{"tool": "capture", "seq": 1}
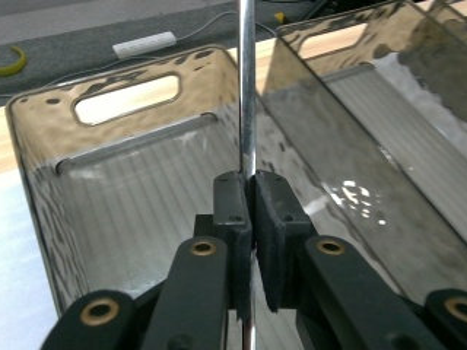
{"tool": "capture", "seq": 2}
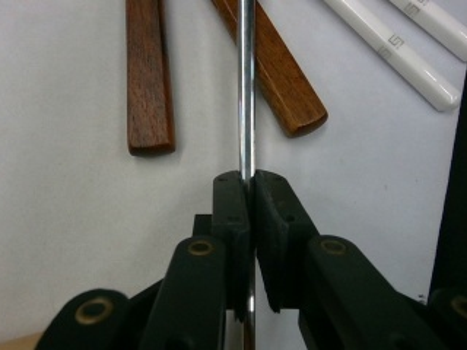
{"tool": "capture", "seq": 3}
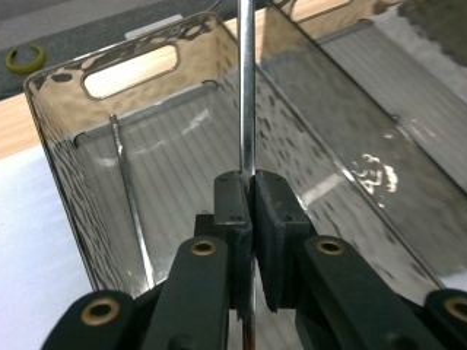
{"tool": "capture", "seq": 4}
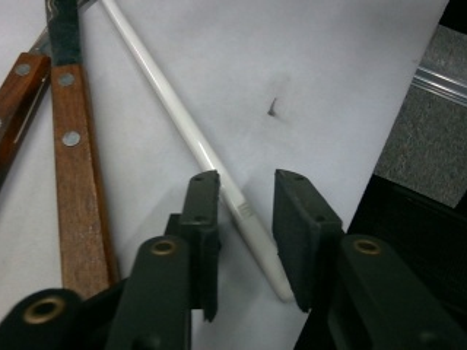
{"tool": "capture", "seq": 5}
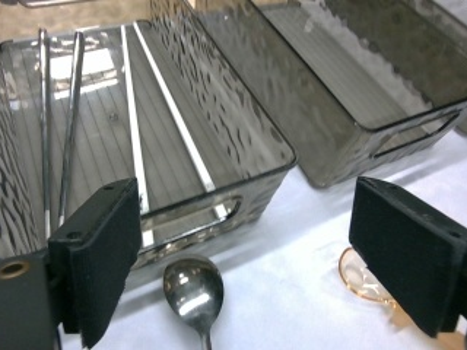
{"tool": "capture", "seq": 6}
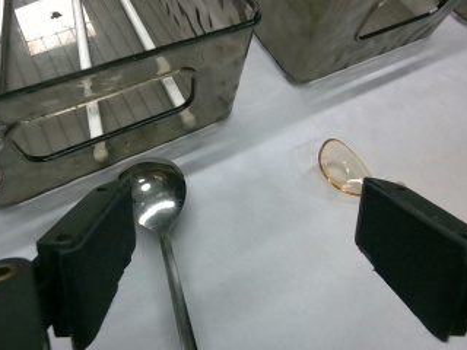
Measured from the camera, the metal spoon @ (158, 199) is 16.7 centimetres away.
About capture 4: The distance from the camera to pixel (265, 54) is 14.5 centimetres.
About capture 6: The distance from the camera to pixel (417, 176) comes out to 21.0 centimetres.
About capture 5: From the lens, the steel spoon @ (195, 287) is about 19.0 centimetres away.
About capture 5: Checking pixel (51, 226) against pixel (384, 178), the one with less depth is pixel (51, 226).
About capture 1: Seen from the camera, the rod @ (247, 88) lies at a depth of 9.2 centimetres.
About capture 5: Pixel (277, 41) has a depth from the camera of 24.1 centimetres.
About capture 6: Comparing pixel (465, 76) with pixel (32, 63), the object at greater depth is pixel (465, 76).
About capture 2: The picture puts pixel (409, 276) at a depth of 11.1 centimetres.
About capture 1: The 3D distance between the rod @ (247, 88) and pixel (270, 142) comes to 13.4 centimetres.
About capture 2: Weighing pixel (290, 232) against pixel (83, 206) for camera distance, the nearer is pixel (290, 232).
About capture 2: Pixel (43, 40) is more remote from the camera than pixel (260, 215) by 3.4 centimetres.
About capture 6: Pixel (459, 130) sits 23.3 centimetres from the camera.
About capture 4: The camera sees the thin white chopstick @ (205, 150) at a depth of 12.2 centimetres.
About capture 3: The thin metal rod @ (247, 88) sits 9.6 centimetres from the camera.
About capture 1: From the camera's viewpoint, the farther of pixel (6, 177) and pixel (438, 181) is pixel (438, 181).
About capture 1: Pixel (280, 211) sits 8.1 centimetres from the camera.
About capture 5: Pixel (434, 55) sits 29.1 centimetres from the camera.
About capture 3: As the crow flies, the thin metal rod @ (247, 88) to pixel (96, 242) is 15.4 centimetres.
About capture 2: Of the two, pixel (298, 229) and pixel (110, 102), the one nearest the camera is pixel (298, 229).
